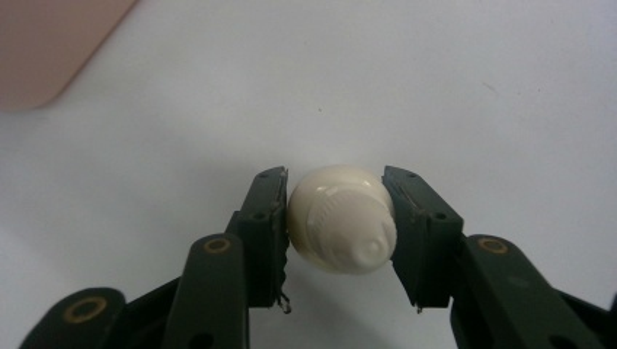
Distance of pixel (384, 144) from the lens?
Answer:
5.5 inches.
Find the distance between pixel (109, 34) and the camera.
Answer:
5.3 inches.
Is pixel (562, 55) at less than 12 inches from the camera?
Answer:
Yep.
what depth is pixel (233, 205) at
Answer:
5.4 inches.
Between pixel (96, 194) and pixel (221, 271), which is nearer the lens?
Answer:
Pixel (221, 271).
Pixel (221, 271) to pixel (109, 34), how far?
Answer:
5.0 inches.
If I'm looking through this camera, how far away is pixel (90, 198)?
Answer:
5.4 inches.
